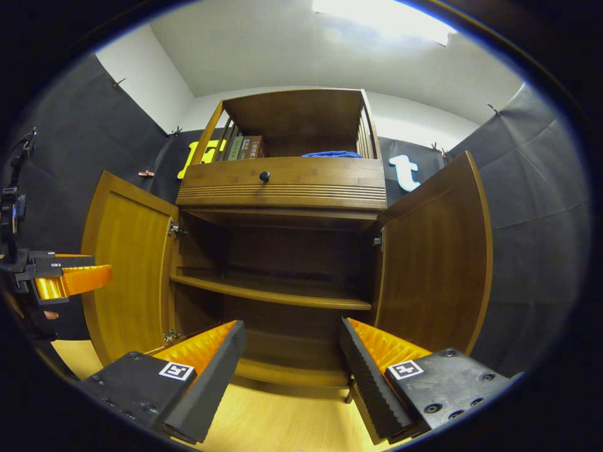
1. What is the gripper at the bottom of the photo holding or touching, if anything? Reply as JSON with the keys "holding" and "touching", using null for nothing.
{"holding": null, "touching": null}
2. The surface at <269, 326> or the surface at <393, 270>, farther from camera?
surface at <269, 326>
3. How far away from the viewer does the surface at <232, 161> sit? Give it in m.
0.497
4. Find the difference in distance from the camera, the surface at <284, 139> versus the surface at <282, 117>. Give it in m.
0.144
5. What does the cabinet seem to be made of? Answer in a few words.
Brown wood
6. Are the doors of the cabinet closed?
No, they are open.
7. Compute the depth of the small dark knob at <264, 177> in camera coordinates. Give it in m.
0.450
